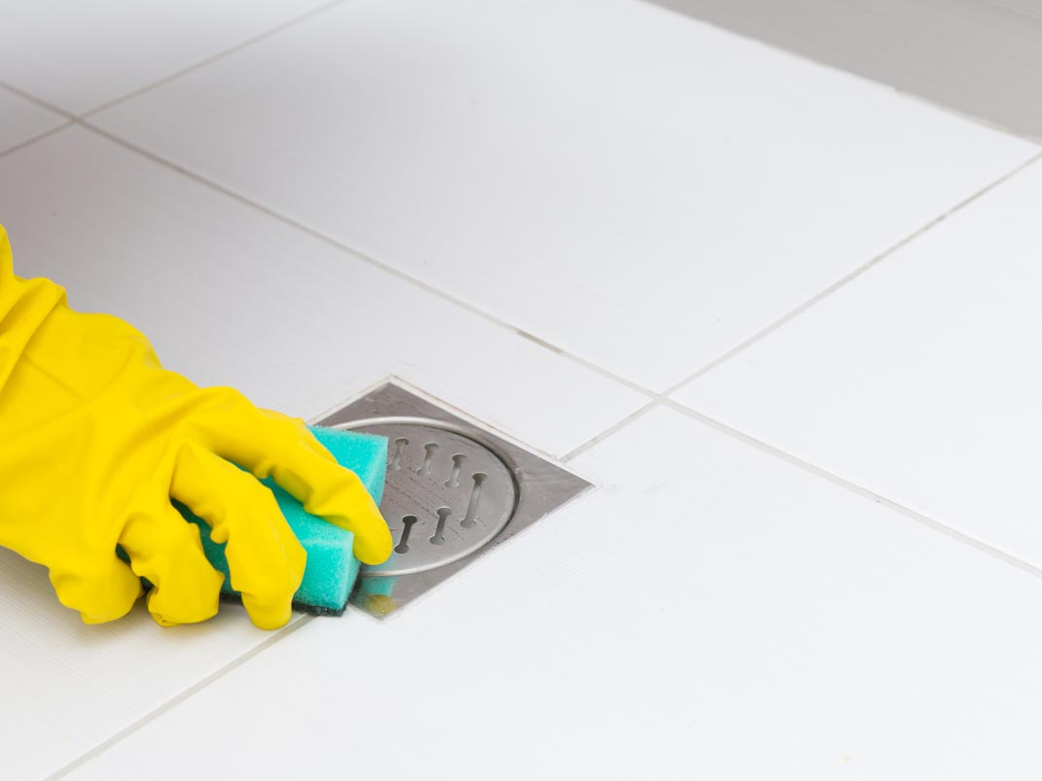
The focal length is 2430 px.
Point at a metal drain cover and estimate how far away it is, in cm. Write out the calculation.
Position in the image: (447, 490)
Endpoints: (423, 592), (455, 417)
Apparent size = sqrt((455 - 423)^2 + (592 - 417)^2) = 178 px
Physical size ≈ 7.5 cm
Depth = focal length * physical size / apparent size = 2430 * 7.5 / 178 = 102.4 cm
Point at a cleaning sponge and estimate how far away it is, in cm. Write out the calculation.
Position in the image: (316, 531)
Endpoints: (234, 596), (379, 436)
Apparent size = sqrt((379 - 234)^2 + (596 - 436)^2) = 216 px
Physical size ≈ 8.5 cm
Depth = focal length * physical size / apparent size = 2430 * 8.5 / 216 = 95.6 cm
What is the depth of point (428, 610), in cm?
96.7
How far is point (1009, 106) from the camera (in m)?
1.259
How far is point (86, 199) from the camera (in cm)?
122.5
